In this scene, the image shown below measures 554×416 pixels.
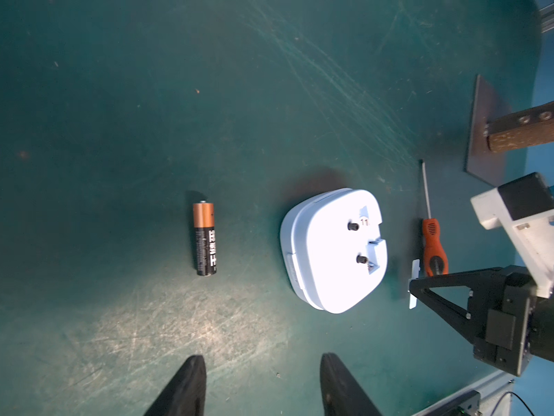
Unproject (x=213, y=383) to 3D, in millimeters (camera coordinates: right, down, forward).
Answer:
(-50, 130, 172)

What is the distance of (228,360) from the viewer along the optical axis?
178 mm

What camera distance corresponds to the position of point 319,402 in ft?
0.75

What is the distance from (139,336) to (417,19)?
41.4cm

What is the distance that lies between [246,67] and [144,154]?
10.0 cm

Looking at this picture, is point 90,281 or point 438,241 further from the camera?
point 438,241

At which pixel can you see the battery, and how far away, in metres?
(204, 239), 0.160 metres

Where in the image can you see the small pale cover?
(413, 301)

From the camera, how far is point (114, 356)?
0.454 feet

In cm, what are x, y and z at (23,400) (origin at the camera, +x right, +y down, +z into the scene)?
(-14.3, 10.1, 11.5)

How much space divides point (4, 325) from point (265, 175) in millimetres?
179

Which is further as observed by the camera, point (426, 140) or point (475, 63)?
point (475, 63)

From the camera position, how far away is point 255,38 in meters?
0.19

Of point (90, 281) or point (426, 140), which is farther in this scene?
point (426, 140)

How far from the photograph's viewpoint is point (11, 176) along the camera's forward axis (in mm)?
116

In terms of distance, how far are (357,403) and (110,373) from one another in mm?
157

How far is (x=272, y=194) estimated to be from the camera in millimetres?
198

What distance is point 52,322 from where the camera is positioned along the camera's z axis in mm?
123

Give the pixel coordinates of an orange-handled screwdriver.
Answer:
(432, 248)

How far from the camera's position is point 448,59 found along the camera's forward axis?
338 millimetres
